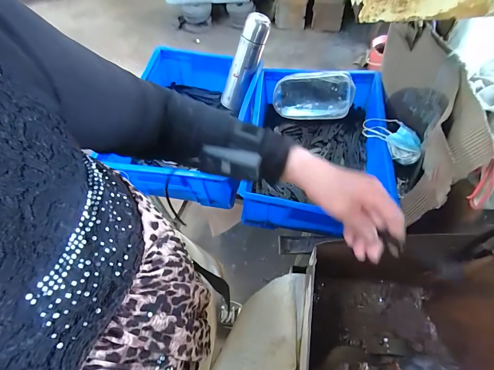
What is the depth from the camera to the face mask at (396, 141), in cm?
57.8
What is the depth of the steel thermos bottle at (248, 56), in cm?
72.4
